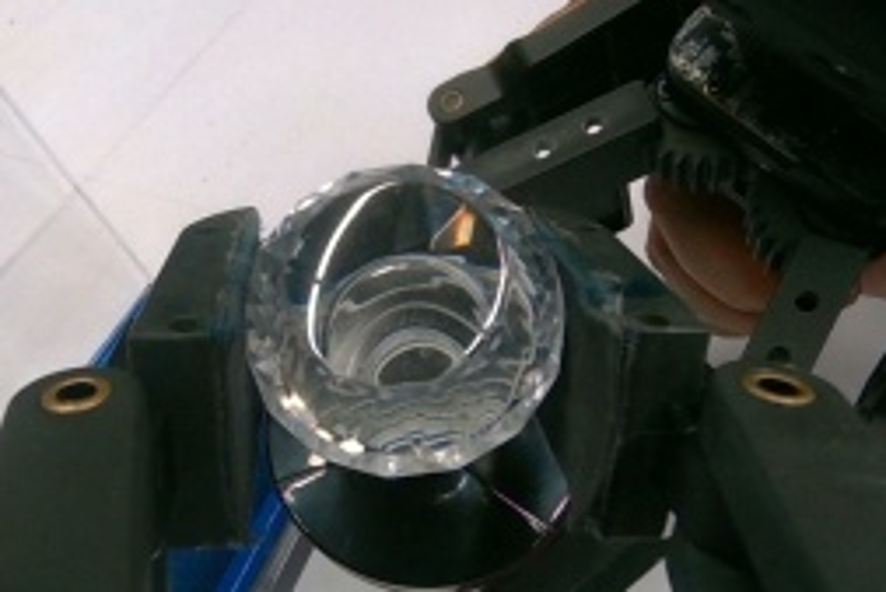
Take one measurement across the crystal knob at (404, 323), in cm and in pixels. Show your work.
True span ≈ 3.9 cm
Edges: (404, 166), (404, 474)
Span in pixels = 474 − 166 = 308 px
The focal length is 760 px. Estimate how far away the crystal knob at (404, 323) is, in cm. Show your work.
Depth = focal length × true span ÷ span in pixels = 760 × 3.9 ÷ 308 = 9.6 cm
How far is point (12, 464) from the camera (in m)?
0.066
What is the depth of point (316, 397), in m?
0.092
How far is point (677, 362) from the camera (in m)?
0.080
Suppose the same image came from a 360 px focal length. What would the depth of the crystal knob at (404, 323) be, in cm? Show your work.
Depth = focal length × true span ÷ span in pixels = 360 × 3.9 ÷ 308 = 4.6 cm
